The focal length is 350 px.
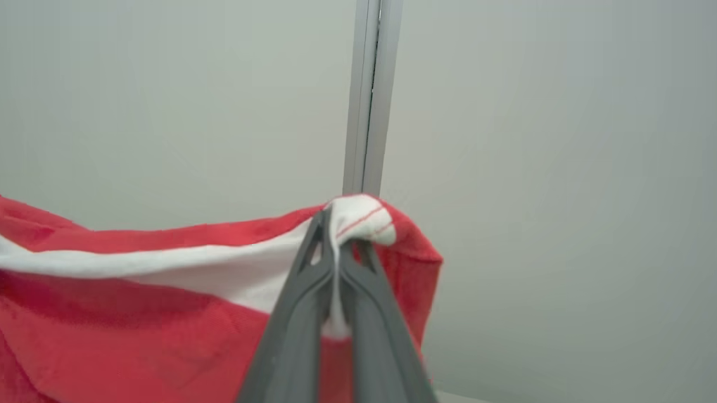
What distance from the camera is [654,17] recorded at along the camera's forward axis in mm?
465

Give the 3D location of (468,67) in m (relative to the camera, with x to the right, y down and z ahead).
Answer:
(0.168, -0.206, 0.532)

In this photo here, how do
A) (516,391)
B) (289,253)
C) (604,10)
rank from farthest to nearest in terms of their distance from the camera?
(516,391) → (604,10) → (289,253)

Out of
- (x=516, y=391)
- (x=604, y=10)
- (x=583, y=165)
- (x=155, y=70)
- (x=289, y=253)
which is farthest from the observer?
(x=516, y=391)

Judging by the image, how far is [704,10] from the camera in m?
0.450

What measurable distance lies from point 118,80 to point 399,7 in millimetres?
566

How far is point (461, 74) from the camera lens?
0.537m

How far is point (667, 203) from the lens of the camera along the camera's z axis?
21.01 inches

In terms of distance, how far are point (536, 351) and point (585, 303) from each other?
0.130 meters

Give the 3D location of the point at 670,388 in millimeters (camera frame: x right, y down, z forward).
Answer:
(568, 341, 624)

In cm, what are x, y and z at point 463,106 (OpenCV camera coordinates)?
(16.4, -15.0, 55.1)

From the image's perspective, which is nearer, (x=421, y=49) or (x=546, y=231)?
(x=421, y=49)

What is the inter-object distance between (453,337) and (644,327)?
1.061ft

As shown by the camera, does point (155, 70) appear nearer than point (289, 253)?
No

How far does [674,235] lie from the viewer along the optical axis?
0.545 meters

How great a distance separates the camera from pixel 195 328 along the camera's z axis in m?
0.121

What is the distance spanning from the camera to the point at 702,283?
0.557 meters

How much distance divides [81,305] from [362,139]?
0.514m

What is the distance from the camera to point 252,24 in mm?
576

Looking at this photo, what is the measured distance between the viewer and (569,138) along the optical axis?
53.4 cm

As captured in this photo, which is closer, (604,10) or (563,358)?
(604,10)

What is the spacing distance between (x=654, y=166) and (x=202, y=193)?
788 mm

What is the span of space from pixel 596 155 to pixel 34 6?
1.088 metres
